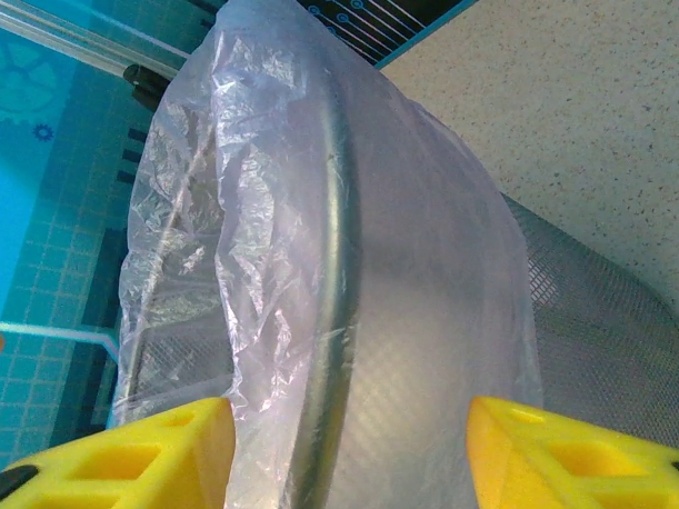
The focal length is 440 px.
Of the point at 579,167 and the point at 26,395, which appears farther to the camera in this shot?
the point at 26,395

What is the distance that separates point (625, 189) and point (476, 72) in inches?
9.39

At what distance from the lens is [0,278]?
0.685 metres

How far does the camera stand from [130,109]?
2.647ft

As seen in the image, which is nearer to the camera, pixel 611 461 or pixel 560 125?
pixel 611 461

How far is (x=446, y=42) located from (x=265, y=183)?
528 mm

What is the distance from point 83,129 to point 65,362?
40.4 centimetres

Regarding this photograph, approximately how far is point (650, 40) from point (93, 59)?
821mm

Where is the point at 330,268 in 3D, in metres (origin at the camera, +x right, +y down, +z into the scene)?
(-0.002, 0.003, 0.100)

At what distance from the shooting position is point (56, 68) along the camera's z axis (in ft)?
2.453

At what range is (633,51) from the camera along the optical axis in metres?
0.340

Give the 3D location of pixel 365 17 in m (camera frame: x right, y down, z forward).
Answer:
(0.037, -0.342, 0.625)

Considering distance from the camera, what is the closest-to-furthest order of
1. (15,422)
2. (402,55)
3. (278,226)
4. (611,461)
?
(611,461) < (278,226) < (402,55) < (15,422)

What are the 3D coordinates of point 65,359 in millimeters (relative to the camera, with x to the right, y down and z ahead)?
(-459, 176, 723)

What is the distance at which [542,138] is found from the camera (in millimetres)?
392

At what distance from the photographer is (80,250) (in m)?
0.746

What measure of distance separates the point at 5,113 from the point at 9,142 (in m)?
0.047

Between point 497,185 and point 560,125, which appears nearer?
point 560,125

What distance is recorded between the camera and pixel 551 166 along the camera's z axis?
37.7cm

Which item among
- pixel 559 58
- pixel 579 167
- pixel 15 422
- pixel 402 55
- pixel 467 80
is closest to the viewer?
pixel 579 167

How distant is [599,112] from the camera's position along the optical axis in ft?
1.153

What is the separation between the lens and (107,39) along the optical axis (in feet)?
2.479
